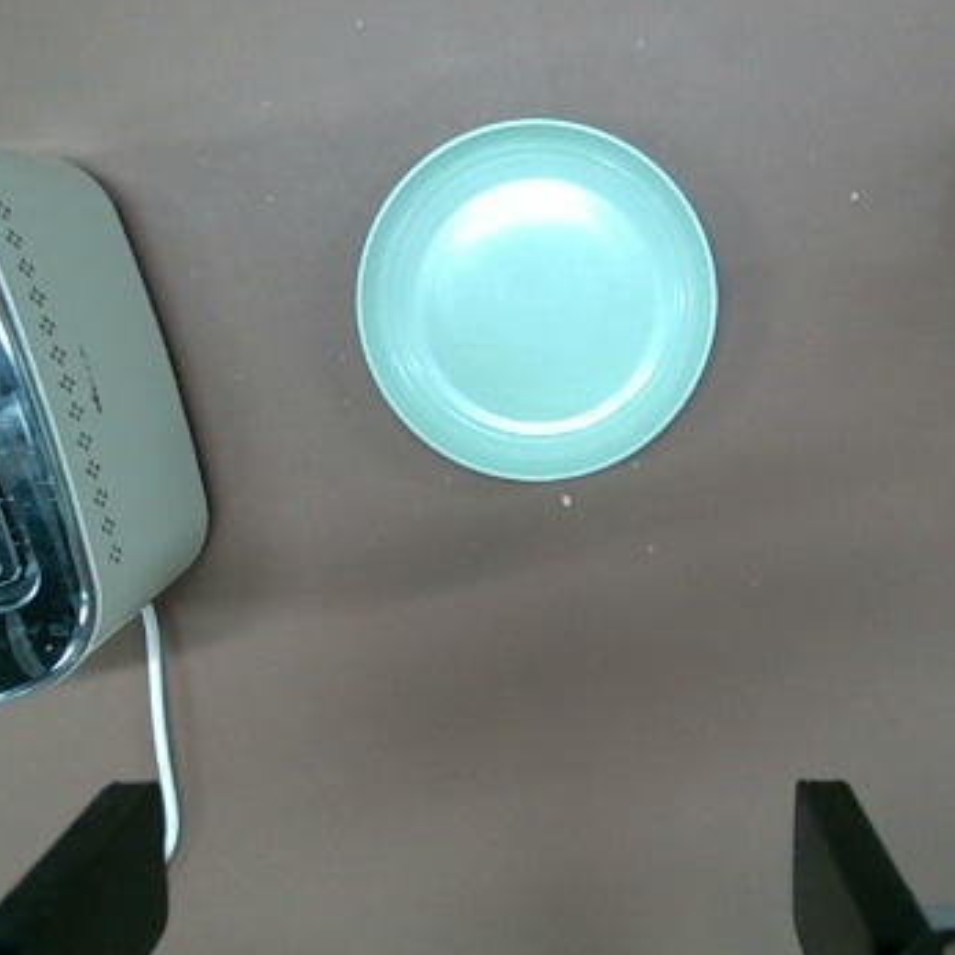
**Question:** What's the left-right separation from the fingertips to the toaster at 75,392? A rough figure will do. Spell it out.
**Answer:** Left by twenty centimetres.

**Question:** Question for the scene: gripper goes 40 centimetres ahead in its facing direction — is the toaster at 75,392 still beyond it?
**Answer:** No.

